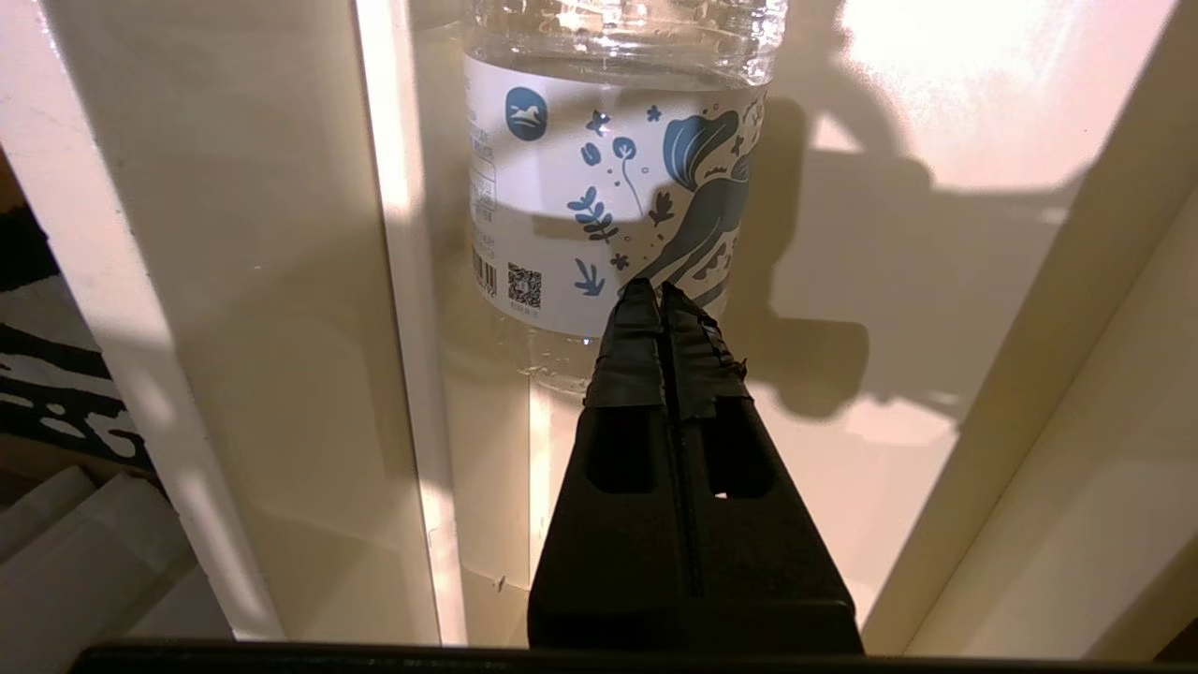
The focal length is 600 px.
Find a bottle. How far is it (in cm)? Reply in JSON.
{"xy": [618, 82], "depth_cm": 11.0}
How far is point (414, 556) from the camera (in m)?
0.19
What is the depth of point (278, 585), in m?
0.13
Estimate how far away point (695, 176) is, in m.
0.12
